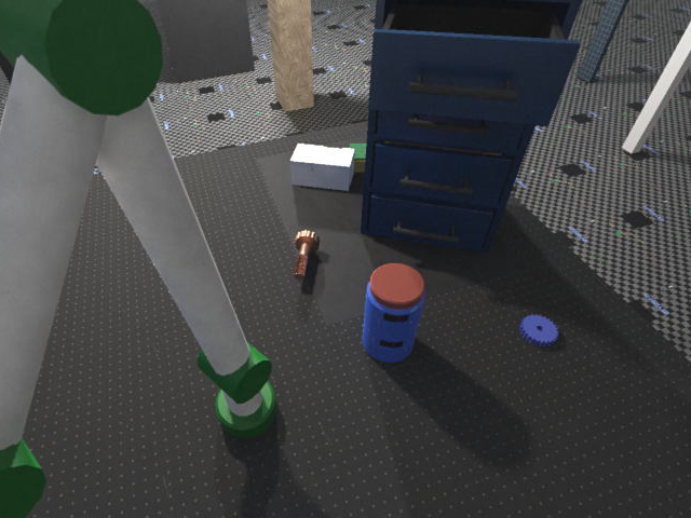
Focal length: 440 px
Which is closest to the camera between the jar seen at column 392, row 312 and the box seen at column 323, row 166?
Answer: jar
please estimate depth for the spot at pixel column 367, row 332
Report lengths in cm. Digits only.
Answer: 66.2
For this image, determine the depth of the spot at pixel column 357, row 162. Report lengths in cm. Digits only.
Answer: 102.0
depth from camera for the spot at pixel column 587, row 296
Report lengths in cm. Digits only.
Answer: 79.6
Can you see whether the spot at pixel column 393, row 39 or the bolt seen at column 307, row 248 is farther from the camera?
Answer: bolt seen at column 307, row 248
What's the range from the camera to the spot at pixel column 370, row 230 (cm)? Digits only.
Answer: 86.6
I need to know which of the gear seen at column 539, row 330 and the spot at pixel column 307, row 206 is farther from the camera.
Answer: spot at pixel column 307, row 206
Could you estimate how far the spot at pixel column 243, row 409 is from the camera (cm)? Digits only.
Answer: 56.8
